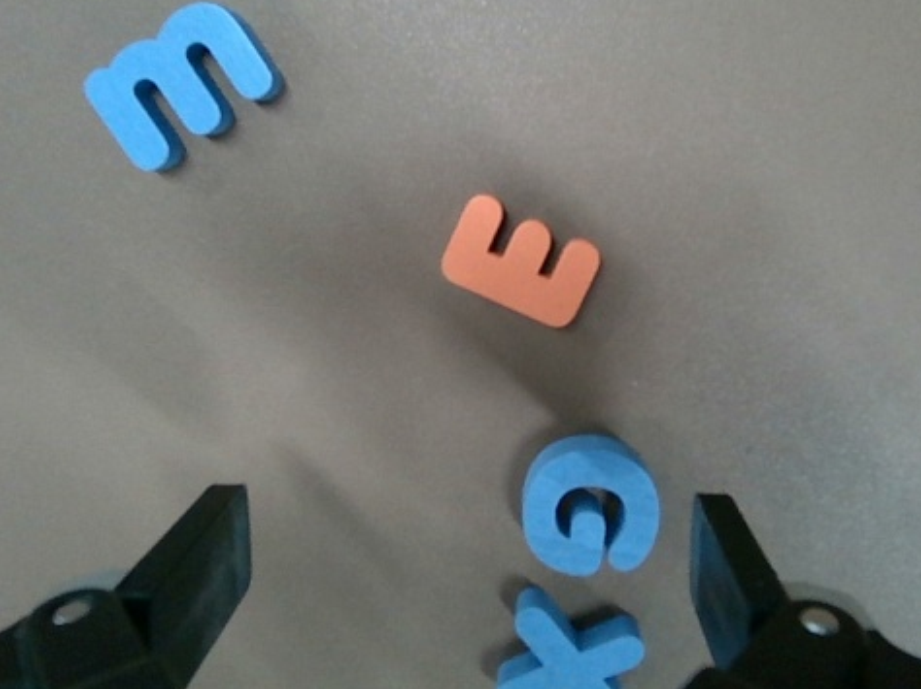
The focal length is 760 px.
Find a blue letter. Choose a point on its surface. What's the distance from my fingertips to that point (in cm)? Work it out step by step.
Where the fingertips would meet: at (471, 527), depth ≈ 16.4 cm
Blue letter: at (166, 65), depth ≈ 15.8 cm
Forward = object depth - fingertip depth = 15.8 - 16.4 = -0.6 cm
Right of the fingertips ≈ -6.4 cm
Down from the fingertips ≈ -10.0 cm
Straight-line distance = sqrt(forward^2 + right^2 + down^2) = sqrt((-0.6)^2 + (-6.4)^2 + (-10.0)^2) = 11.9 cm
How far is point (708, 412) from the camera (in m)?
0.177
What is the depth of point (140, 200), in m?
0.170
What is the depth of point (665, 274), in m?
0.172
